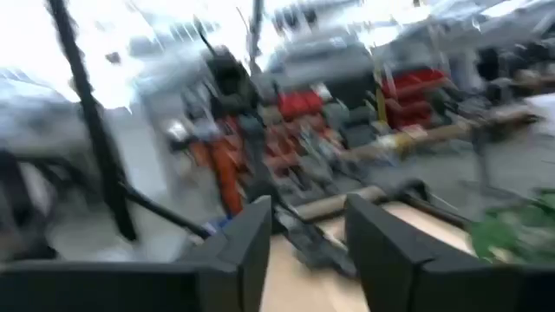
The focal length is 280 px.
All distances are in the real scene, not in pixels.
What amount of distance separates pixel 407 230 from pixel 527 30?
5.718 m

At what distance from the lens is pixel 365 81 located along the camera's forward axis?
13.497ft

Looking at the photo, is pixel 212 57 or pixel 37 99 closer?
pixel 212 57

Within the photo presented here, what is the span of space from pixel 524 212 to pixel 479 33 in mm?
5225

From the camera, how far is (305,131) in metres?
2.369

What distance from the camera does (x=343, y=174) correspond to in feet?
10.553

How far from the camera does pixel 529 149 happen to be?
3292mm

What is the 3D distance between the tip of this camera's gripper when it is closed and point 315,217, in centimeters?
69.9

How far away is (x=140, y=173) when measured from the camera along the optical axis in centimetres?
434.5

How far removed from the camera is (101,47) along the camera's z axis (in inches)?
150.81

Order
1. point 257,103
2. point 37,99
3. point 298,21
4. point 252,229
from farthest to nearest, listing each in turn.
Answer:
1. point 298,21
2. point 37,99
3. point 257,103
4. point 252,229

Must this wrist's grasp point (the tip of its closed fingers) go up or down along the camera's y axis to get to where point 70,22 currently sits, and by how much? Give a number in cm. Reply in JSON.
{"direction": "up", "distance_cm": 32.7}

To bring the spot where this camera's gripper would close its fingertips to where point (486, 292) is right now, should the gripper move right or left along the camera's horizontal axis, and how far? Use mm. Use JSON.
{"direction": "right", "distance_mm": 21}

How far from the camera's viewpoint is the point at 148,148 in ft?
14.314

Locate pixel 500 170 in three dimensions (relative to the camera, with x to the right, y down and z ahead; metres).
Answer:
(2.352, 0.132, 2.943)

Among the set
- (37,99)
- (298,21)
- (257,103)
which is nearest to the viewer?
(257,103)

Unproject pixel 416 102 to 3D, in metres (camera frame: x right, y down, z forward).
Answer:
(1.872, -0.749, 3.791)

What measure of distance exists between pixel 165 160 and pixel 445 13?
16.241 feet

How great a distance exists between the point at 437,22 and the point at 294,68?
236.6 cm

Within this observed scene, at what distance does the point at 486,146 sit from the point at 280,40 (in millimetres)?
3001

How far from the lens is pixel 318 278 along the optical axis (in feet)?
1.692

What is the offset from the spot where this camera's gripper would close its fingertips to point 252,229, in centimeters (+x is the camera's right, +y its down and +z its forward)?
(-1.8, 0.1, -3.4)

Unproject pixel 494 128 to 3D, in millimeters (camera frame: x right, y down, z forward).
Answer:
(2063, -279, 2654)

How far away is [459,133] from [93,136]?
2.739m

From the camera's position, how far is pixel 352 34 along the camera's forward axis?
4.277 m

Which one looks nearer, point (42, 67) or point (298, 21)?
point (42, 67)
